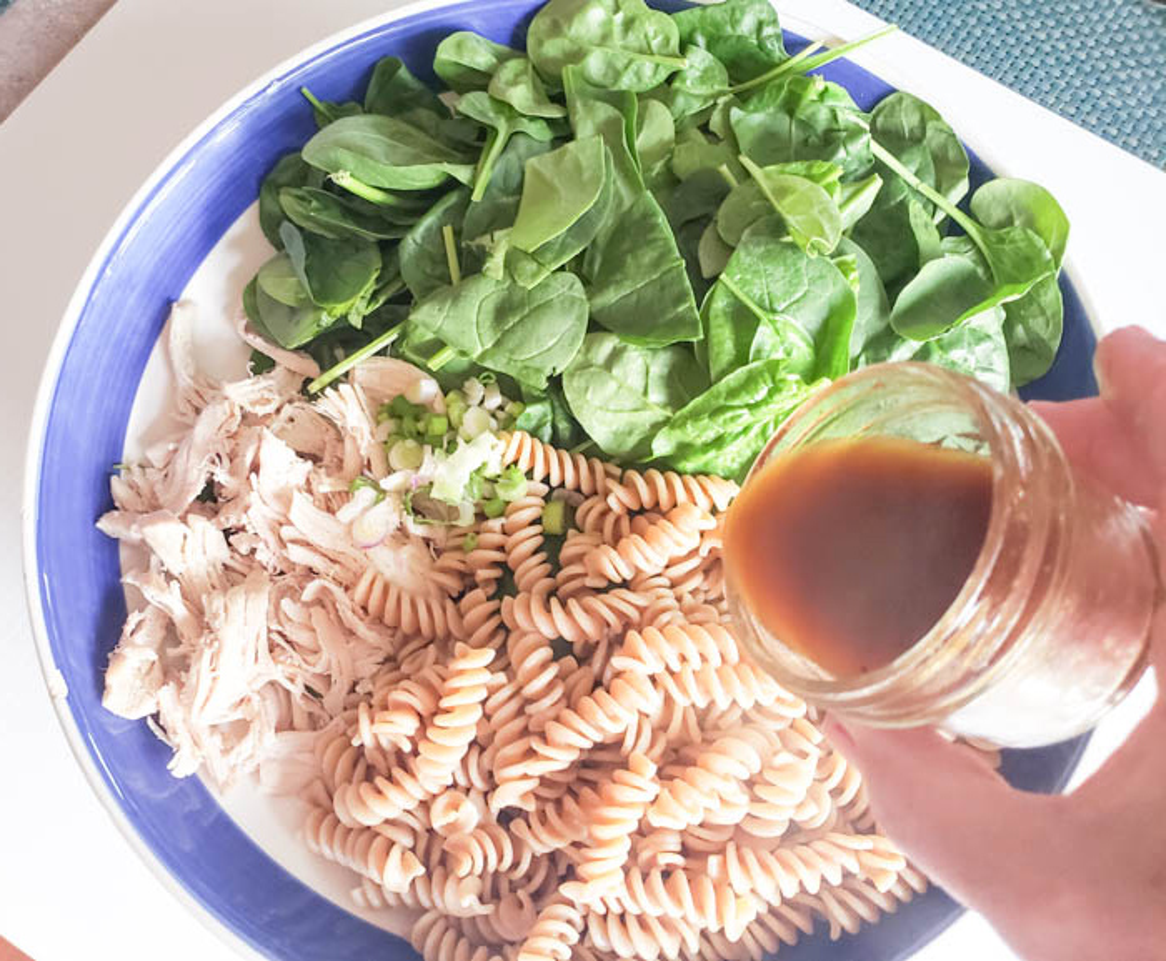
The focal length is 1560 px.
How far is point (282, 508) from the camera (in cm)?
41.4
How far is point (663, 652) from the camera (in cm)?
39.5
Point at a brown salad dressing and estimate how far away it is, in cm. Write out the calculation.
Location: (858, 547)
Edge pixels: (742, 597), (991, 483)
Apparent size = √((991 - 742)² + (597 - 483)²) = 274 px
Real size ≈ 5.7 cm
Depth = focal length · real size / apparent size = 1560 · 5.7 / 274 = 32.5 cm
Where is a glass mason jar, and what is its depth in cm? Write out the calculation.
Location: (1015, 590)
Edge pixels: (875, 367), (1075, 733)
Apparent size = √((1075 - 875)² + (733 - 367)²) = 417 px
Real size ≈ 8.0 cm
Depth = focal length · real size / apparent size = 1560 · 8.0 / 417 = 29.9 cm
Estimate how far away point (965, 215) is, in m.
0.43
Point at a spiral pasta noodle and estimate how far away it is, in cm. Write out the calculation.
Location: (650, 547)
Edge pixels: (590, 577), (710, 517)
Apparent size = √((710 - 590)² + (577 - 517)²) = 134 px
Real size ≈ 3.5 cm
Depth = focal length · real size / apparent size = 1560 · 3.5 / 134 = 40.7 cm
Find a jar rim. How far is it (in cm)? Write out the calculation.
Location: (976, 582)
Edge pixels: (867, 705), (943, 368)
Apparent size = √((943 - 867)² + (705 - 368)²) = 345 px
Real size ≈ 6.5 cm
Depth = focal length · real size / apparent size = 1560 · 6.5 / 345 = 29.4 cm
